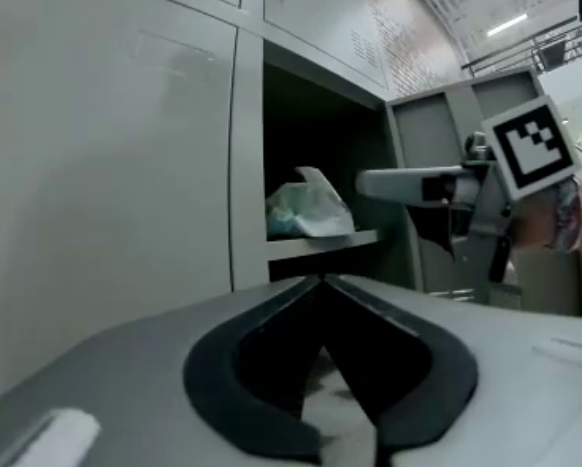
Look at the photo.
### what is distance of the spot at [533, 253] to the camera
approx. 24.5 centimeters

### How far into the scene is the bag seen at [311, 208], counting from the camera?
approx. 29.7 centimeters

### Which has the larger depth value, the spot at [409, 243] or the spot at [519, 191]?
the spot at [409, 243]

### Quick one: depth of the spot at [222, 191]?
approx. 17.5 centimeters

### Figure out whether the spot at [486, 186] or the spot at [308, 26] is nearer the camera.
the spot at [486, 186]

